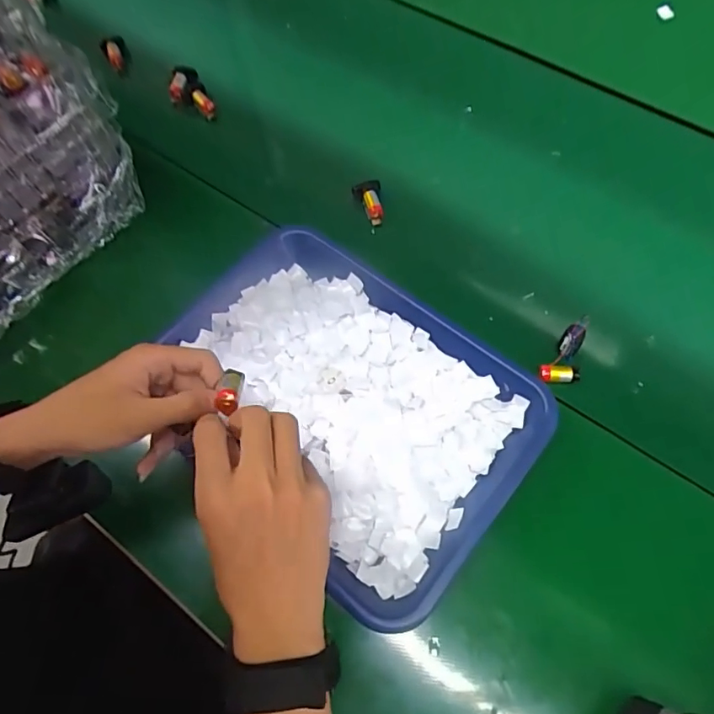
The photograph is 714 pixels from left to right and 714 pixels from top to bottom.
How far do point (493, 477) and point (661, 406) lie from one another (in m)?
0.207

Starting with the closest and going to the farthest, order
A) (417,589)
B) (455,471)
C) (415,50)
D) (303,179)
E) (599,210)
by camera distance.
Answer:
(417,589), (455,471), (599,210), (415,50), (303,179)

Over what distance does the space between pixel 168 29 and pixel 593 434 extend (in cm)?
95.9

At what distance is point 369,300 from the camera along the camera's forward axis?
0.511m

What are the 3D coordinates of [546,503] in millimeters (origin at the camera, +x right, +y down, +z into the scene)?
(176, 136, 468)

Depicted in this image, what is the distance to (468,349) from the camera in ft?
1.584

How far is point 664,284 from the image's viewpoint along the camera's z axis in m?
0.659

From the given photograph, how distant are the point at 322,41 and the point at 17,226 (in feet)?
1.961

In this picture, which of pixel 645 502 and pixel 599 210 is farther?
pixel 599 210

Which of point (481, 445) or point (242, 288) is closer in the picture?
point (481, 445)

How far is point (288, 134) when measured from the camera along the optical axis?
980 mm

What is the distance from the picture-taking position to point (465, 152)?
0.948m

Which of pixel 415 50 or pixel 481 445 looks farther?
pixel 415 50

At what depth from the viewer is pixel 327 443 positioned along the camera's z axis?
448 mm

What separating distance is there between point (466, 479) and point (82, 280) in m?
0.459

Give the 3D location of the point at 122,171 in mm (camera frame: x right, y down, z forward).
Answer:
(-248, -197, 536)

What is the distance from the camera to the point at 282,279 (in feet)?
1.757

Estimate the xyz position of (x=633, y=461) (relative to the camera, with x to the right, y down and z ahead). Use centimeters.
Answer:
(25.1, 9.5, 46.0)

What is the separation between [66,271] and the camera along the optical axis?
556 millimetres

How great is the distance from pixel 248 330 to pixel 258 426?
0.217 metres

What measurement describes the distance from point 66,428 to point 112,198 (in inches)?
12.48

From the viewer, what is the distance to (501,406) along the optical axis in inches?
18.58

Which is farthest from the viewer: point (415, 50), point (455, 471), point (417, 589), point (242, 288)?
point (415, 50)
